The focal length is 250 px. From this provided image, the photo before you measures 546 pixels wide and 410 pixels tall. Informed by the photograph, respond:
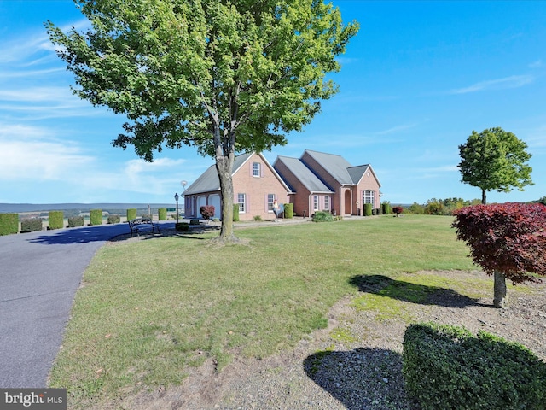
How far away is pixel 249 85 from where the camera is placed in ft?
40.2

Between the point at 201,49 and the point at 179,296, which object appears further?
the point at 201,49

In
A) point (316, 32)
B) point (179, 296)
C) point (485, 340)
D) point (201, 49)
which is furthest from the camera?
point (316, 32)

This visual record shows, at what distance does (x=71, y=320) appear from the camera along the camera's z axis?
15.4 feet

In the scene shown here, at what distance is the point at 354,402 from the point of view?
2.69 m

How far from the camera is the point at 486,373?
226 centimetres

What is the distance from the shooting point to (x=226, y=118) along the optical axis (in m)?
13.1

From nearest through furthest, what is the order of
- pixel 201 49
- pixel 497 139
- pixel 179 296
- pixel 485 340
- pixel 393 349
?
pixel 485 340 → pixel 393 349 → pixel 179 296 → pixel 201 49 → pixel 497 139

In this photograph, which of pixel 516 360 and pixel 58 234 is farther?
pixel 58 234

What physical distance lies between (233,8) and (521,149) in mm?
48145

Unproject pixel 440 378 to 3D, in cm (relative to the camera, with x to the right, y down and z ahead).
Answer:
(157, 163, 236)

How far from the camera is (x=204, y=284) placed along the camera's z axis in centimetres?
647

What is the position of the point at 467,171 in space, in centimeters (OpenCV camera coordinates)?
(2965, -512, 3825)

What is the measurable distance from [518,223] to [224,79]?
10.1 metres

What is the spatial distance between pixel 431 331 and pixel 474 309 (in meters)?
2.89

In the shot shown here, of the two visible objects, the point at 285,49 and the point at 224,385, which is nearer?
the point at 224,385

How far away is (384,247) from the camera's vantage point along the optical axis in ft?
37.1

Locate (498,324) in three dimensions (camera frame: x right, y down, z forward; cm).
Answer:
(392, 207, 437)

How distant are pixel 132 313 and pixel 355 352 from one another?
4125 millimetres

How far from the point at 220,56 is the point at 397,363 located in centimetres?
1223

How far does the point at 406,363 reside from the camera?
2.75 metres

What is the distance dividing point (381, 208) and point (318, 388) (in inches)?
1418

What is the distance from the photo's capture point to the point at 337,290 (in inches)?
233
